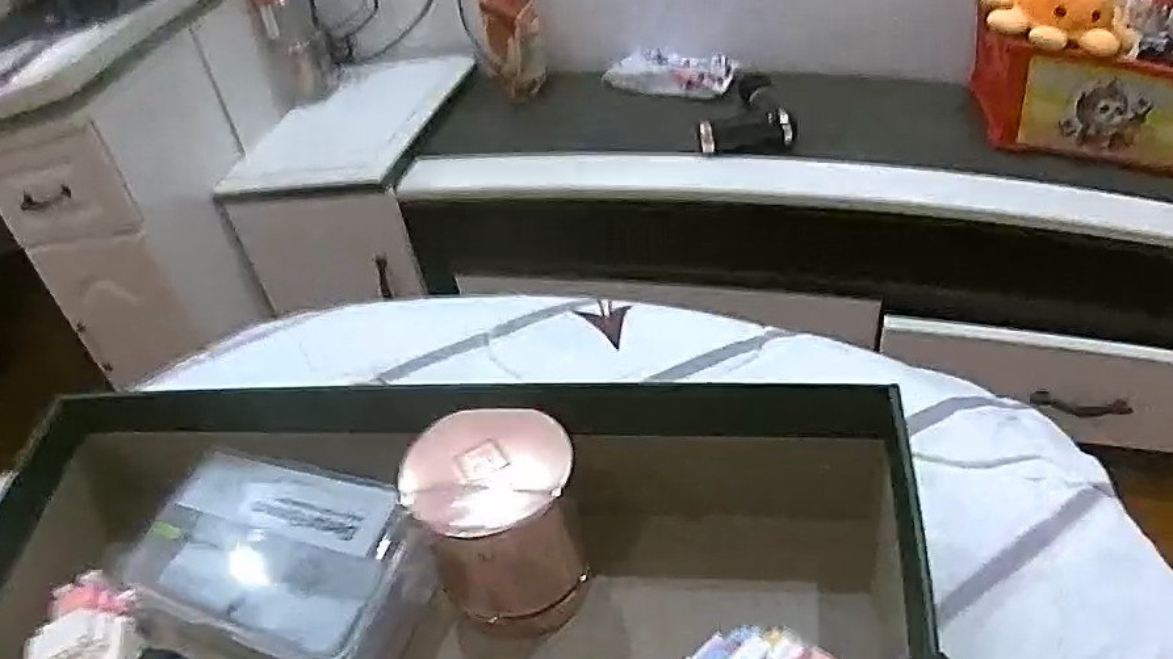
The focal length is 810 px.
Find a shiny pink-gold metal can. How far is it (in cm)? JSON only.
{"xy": [493, 536], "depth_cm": 19.6}
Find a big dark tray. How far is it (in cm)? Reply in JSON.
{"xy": [476, 407], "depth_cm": 22.8}
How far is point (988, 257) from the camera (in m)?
0.869
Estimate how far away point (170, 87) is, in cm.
99.2
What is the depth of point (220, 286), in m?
1.163
